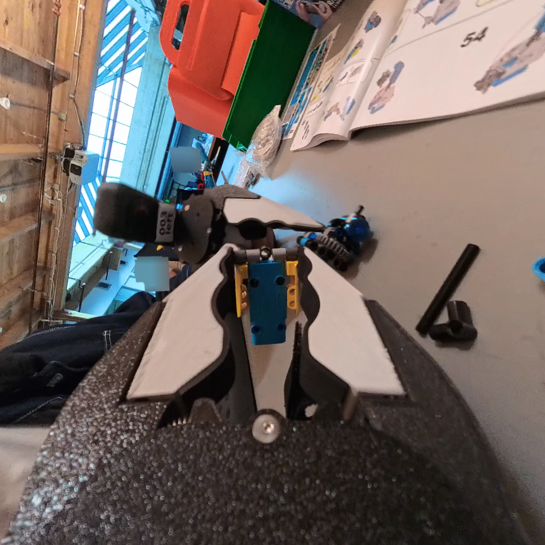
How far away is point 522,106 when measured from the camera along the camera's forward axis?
11.3 centimetres

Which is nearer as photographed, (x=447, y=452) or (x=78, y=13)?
(x=447, y=452)

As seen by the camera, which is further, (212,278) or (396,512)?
(212,278)

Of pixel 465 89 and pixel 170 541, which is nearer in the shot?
pixel 170 541

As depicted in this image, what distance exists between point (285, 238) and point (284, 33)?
46.4cm

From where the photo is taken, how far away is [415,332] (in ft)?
0.41

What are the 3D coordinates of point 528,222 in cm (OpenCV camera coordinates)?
(10.2, -2.0, 9.8)

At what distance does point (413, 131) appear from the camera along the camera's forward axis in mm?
171

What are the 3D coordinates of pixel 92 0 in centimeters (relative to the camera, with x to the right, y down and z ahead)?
(-271.3, -410.4, 364.9)

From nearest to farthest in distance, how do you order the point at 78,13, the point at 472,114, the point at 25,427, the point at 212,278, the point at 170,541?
the point at 170,541 < the point at 212,278 < the point at 472,114 < the point at 25,427 < the point at 78,13

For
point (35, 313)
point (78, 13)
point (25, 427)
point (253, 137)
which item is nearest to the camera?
point (25, 427)

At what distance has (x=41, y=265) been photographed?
16.006 feet

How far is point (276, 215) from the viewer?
20.9 cm

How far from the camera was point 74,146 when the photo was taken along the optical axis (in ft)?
14.18

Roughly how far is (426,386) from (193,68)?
0.84 metres

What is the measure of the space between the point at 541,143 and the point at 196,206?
0.24 meters

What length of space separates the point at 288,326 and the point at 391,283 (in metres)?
0.13

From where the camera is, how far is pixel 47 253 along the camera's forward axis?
15.940ft

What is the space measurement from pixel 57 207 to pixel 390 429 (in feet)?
20.25

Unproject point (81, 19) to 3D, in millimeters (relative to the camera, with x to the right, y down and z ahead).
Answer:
(-2901, -3825, 3660)

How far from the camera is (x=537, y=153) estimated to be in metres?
0.10

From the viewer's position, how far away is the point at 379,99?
7.66 inches
